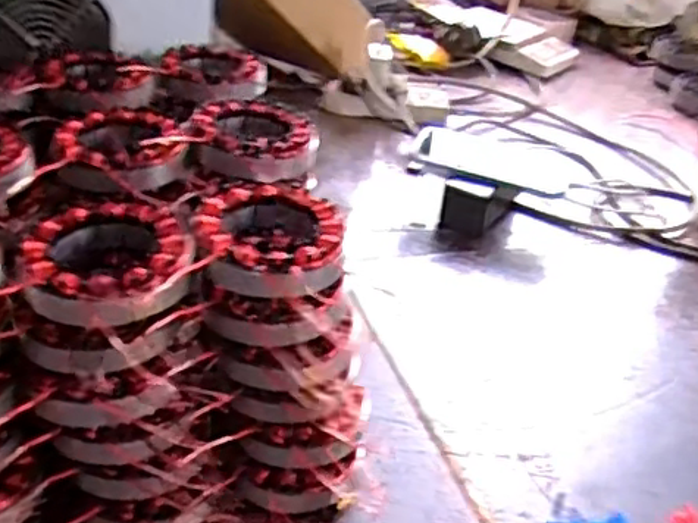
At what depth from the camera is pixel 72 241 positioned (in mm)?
461

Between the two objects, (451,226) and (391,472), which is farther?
(451,226)

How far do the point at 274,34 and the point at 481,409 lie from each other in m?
0.663

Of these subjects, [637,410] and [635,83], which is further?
[635,83]

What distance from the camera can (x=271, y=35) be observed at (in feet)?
3.700

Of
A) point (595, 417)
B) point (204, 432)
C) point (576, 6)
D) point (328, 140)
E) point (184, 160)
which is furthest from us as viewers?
point (576, 6)

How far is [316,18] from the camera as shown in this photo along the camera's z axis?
111.6cm

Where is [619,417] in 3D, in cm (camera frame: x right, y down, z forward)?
(21.3, 12.3, 65.3)

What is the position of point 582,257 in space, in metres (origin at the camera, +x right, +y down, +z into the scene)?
(0.252, -0.004, 0.896)

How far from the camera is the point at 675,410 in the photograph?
671 millimetres

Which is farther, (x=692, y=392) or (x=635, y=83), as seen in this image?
(x=635, y=83)

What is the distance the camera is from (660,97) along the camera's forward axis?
4.480 feet

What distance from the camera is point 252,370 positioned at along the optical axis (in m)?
0.484

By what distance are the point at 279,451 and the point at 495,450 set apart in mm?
173

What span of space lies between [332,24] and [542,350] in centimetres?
60.7

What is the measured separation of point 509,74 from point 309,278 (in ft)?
3.284

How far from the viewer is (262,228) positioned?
19.86 inches

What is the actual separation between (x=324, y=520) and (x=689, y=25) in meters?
1.490

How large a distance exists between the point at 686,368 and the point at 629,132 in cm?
57.7

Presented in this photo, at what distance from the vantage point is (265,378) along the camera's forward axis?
48.2 cm

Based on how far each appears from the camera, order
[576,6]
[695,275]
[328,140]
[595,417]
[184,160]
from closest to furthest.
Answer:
[184,160] < [595,417] < [695,275] < [328,140] < [576,6]

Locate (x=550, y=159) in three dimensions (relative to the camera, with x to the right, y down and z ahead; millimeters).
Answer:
(269, -136, 1114)

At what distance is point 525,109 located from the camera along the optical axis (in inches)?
48.67
